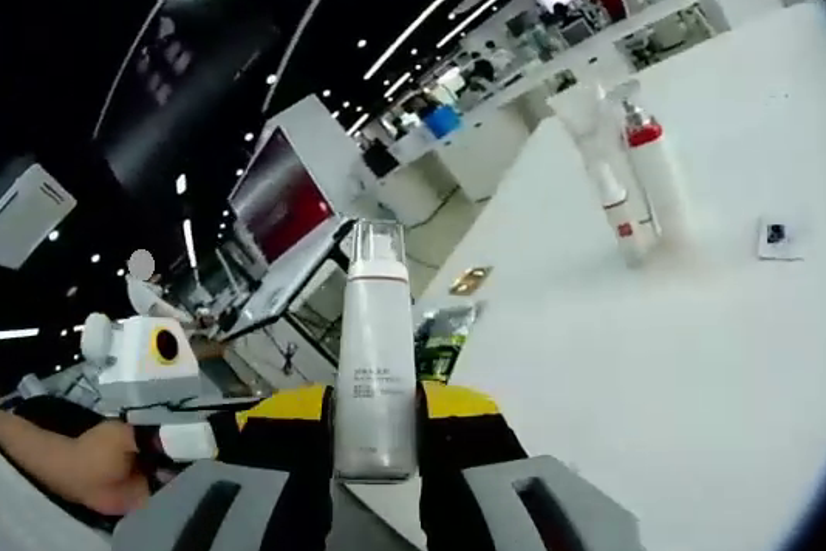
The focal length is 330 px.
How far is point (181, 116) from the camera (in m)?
0.589
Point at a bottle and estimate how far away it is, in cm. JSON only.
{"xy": [376, 373], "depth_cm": 10.5}
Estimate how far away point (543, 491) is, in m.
0.047
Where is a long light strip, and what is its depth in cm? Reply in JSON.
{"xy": [458, 31], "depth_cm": 450.2}
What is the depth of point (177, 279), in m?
4.309
